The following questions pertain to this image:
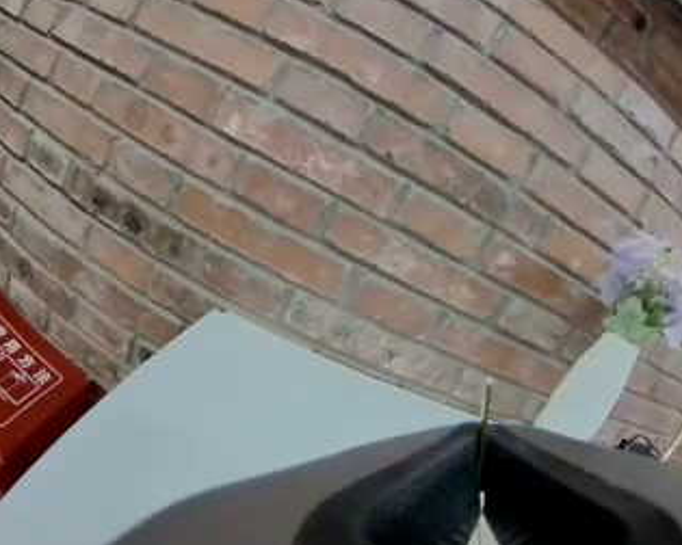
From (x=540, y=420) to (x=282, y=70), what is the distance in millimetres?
537

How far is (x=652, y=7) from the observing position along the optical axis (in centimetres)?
23.9

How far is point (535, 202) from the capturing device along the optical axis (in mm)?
348

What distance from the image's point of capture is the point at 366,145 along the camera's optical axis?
36.9cm

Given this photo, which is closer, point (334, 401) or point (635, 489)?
point (635, 489)

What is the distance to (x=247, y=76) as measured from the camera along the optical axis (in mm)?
376

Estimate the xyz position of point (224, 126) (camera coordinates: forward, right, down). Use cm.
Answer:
(39.4, -14.7, -16.8)

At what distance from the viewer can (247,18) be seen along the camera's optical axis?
36.0 cm

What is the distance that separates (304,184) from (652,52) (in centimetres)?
51.7

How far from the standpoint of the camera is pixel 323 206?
0.40 meters

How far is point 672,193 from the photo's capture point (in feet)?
0.99

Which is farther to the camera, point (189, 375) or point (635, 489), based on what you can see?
point (189, 375)

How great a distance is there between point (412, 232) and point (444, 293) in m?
0.09

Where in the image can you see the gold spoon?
[483, 409]

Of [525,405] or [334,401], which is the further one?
[525,405]

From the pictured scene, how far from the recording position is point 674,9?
22.7 cm

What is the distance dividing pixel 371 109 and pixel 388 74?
0.05 m

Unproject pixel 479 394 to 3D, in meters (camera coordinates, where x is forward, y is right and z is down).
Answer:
(0.426, 0.187, 0.181)
